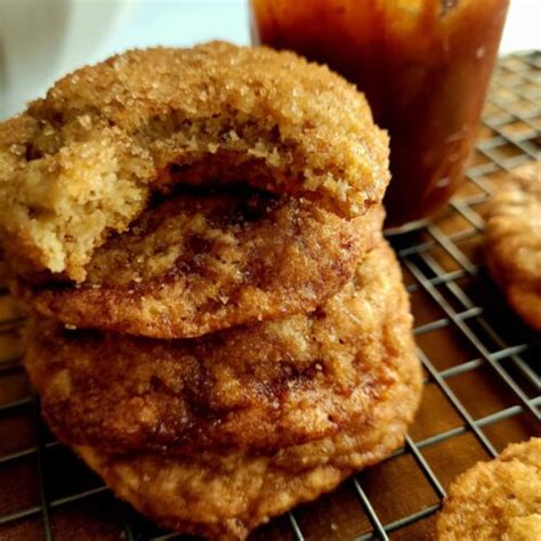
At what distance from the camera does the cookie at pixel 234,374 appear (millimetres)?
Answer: 213 mm
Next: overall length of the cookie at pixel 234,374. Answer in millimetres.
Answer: 72 mm
